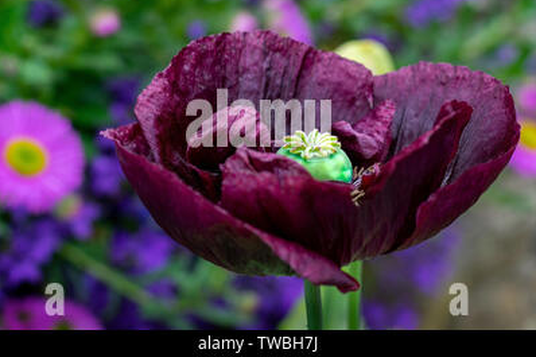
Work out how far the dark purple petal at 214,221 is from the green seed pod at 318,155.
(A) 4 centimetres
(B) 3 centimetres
A
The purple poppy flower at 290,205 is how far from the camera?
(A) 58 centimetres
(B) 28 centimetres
B
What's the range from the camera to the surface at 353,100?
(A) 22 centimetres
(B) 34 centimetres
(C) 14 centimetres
B
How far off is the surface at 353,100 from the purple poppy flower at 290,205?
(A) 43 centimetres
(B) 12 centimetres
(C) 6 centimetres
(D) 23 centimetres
C
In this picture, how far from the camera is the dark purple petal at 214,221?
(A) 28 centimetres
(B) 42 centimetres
A
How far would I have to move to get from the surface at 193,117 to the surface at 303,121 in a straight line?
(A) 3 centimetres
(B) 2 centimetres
A
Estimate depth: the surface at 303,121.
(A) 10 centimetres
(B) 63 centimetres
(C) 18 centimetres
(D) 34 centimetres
D
